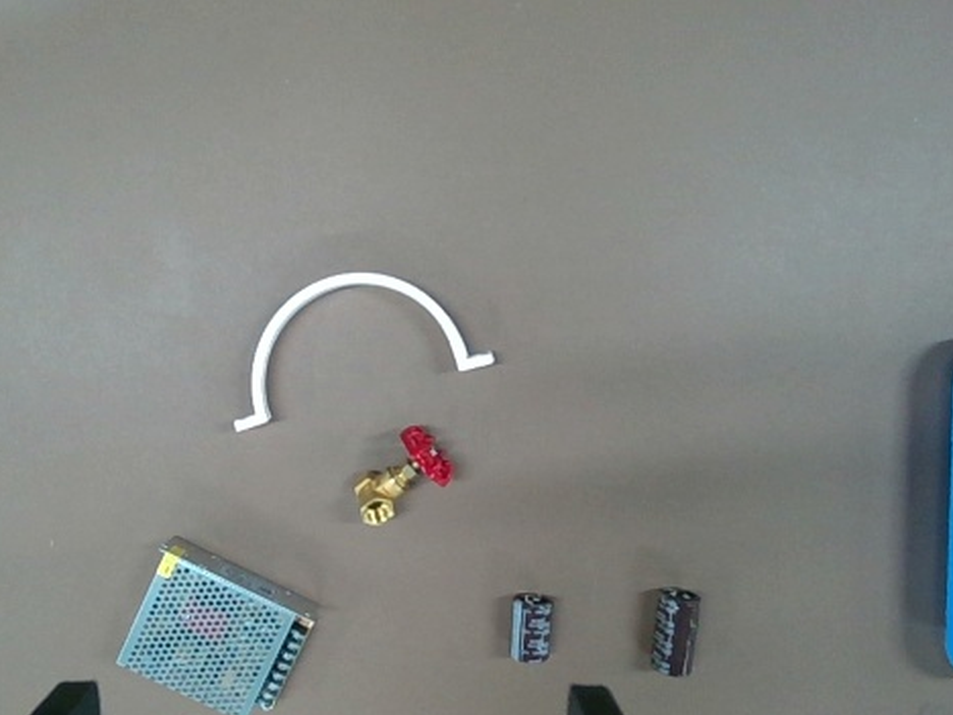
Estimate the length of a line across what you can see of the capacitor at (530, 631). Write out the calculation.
Actual size ≈ 5.1 cm
Edge pixels: (529, 661), (533, 594)
Apparent size = √((533 - 529)² + (661 - 594)²) = 67 px
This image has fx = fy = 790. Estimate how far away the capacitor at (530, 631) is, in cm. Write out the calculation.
Depth = focal length · actual size / apparent size = 790 · 5.1 / 67 = 60.1 cm
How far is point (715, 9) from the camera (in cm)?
56.7
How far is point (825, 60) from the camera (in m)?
0.568
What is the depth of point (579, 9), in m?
0.570
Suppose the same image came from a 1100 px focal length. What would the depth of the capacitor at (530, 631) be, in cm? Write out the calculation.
Depth = focal length · actual size / apparent size = 1100 · 5.1 / 67 = 83.7 cm
